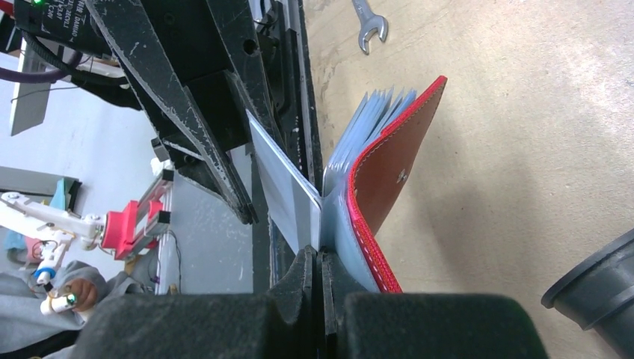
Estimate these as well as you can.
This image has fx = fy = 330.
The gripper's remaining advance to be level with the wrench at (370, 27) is 26.0 centimetres.
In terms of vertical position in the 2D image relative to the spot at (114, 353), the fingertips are further up.
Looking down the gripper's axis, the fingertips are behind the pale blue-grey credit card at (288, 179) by 2.3 centimetres.
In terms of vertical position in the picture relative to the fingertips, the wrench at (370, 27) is further up.
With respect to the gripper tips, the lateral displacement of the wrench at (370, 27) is 5.3 centimetres right.
